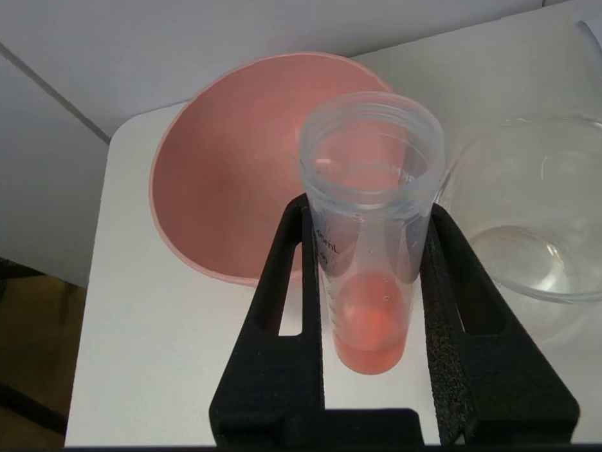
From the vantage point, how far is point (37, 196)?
526 millimetres

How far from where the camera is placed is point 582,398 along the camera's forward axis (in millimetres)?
207

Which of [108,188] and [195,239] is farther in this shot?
[108,188]

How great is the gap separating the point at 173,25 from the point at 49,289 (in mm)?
1254

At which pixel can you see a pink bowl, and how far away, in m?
(227, 168), 0.293 m

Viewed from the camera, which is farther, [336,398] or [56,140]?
[56,140]

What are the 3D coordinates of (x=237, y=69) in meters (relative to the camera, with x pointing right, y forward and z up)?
(-0.040, 0.266, 0.099)

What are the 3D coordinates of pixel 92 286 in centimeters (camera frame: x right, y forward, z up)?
(-15.7, 32.7, -4.6)

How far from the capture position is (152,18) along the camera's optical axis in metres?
0.30

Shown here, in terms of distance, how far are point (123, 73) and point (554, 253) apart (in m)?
0.34

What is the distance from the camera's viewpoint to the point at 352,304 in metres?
0.12

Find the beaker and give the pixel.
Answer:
[371, 243]

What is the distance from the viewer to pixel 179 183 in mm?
265

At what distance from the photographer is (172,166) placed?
10.30 inches

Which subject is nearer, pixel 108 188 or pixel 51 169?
pixel 108 188

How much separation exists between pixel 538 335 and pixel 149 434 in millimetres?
246

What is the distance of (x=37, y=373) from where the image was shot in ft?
3.95

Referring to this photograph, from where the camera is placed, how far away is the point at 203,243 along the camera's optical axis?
254 mm

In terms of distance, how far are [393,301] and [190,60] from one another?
0.29 metres
